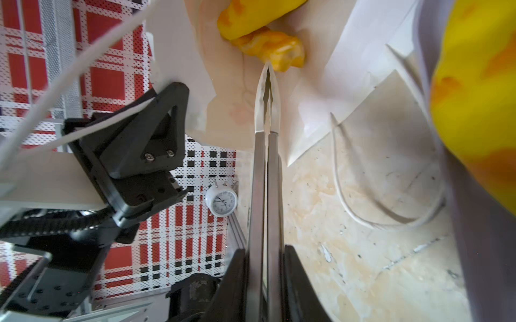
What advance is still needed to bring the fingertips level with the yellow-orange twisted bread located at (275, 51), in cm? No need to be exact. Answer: roughly 17 cm
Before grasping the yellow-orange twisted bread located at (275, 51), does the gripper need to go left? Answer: no
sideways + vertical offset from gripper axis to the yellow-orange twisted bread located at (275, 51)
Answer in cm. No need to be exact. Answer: 2 cm to the right and 10 cm up
